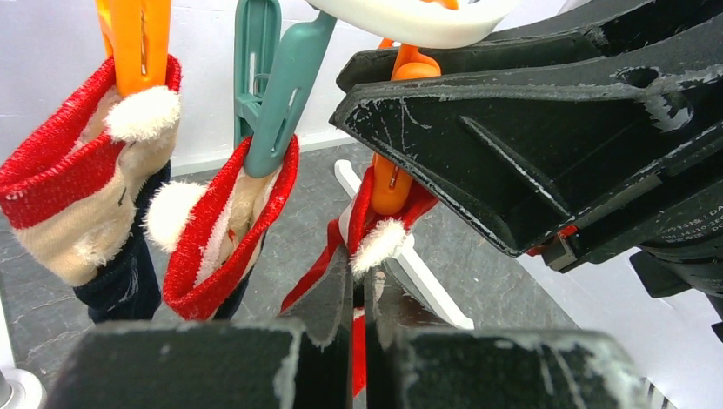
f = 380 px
Between the spot at pixel (x=603, y=266) and the spot at pixel (x=623, y=205), the one lying at greater depth is the spot at pixel (x=603, y=266).
Between the spot at pixel (x=337, y=124) and the spot at pixel (x=573, y=317), the one that comes first in depth is the spot at pixel (x=337, y=124).
Seen from the camera, the spot at pixel (x=206, y=171) lies at a depth of 59.0 cm.
Of the spot at pixel (x=669, y=67) and the spot at pixel (x=529, y=352), the shallower in depth is the spot at pixel (x=529, y=352).
Between the spot at pixel (x=337, y=124) and the spot at pixel (x=573, y=317), the distance is 81.6 cm.
